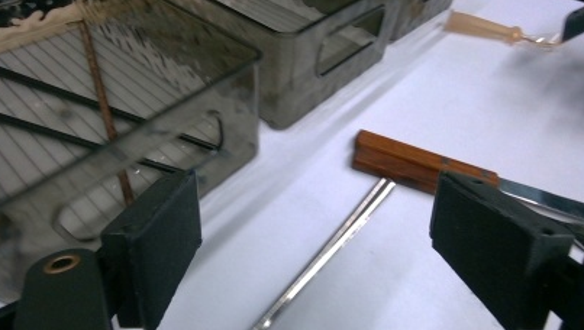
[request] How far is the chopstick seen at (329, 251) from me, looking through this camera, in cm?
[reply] It's about 17.6 centimetres away.
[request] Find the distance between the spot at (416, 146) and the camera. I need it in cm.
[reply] It's 23.4 centimetres away.
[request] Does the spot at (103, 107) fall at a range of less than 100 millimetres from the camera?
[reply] no
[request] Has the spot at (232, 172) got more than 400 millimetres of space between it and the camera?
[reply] no
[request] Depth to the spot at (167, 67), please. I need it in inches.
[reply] It's roughly 9.5 inches from the lens.
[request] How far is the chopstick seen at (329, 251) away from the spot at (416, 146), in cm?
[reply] Approximately 11.1 centimetres.
